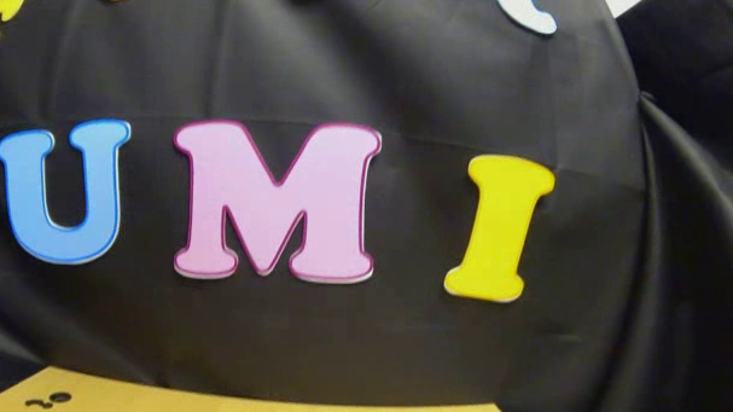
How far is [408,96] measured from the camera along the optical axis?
26.61 inches

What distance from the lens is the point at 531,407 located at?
76.1 cm

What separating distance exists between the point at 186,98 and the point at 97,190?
0.846ft

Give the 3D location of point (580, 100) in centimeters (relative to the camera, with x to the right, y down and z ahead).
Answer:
(47.2, -27.1, 72.2)

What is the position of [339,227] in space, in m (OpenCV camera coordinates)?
(-0.046, 0.043, 0.676)

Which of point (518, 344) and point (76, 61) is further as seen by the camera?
point (518, 344)

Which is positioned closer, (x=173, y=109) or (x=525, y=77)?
(x=173, y=109)

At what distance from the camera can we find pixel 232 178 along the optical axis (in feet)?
2.105

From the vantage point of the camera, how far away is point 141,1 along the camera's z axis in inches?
22.97

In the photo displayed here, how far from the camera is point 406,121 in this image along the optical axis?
67.9 cm

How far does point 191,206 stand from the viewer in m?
0.636

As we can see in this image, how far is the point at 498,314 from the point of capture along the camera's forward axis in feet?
2.381

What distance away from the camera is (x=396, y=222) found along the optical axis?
2.262ft

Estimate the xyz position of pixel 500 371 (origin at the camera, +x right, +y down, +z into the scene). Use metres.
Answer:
(0.313, 0.383, 0.741)

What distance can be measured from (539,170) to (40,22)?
42.66 inches

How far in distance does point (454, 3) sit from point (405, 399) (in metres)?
0.930

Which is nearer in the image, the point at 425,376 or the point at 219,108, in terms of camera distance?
the point at 219,108

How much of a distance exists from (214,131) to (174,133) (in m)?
0.074

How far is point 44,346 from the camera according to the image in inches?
24.65

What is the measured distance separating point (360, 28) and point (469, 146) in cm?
31.1

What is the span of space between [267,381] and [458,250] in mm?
483
